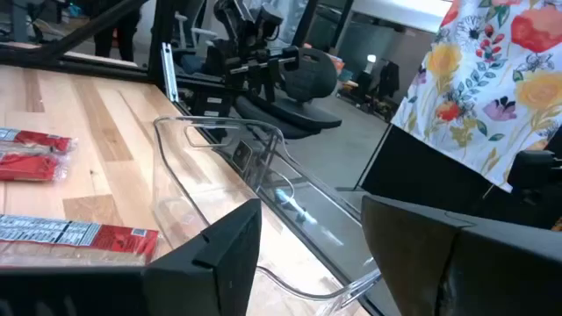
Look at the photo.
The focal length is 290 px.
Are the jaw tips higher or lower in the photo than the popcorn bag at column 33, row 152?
lower

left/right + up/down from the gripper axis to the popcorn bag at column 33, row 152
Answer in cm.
left by 33.3 cm, then down by 5.8 cm

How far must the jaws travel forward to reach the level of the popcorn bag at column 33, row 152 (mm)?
~247 mm

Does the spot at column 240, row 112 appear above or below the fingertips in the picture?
above

